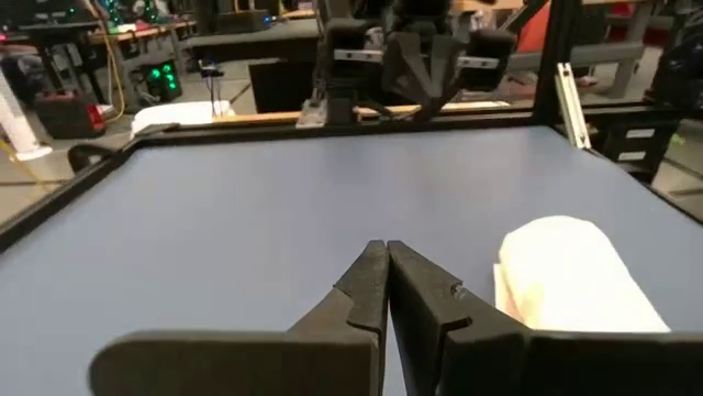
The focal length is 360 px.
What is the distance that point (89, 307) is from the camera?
29.8 centimetres

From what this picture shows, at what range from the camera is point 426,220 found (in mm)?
403

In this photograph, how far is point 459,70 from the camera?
382 millimetres

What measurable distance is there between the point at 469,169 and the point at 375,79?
21.5 centimetres

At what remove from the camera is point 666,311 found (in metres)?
0.283

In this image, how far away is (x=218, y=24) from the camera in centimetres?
100.4

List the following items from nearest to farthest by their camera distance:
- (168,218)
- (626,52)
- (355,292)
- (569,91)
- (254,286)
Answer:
(355,292)
(254,286)
(168,218)
(569,91)
(626,52)

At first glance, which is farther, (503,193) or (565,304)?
(503,193)

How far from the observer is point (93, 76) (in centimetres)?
350.8

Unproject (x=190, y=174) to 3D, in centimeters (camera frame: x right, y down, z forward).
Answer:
(-24.6, -4.2, 53.1)

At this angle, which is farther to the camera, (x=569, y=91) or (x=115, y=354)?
(x=569, y=91)

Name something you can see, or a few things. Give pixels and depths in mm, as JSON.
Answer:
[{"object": "towel", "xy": [571, 275], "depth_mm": 232}]

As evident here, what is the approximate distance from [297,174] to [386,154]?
0.150m

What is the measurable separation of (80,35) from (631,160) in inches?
171.04

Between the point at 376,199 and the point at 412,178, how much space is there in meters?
0.077

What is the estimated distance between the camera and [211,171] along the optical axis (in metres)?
0.537

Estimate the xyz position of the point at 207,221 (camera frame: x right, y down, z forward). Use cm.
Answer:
(-17.1, 2.2, 41.2)

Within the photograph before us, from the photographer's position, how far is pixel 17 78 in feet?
10.765
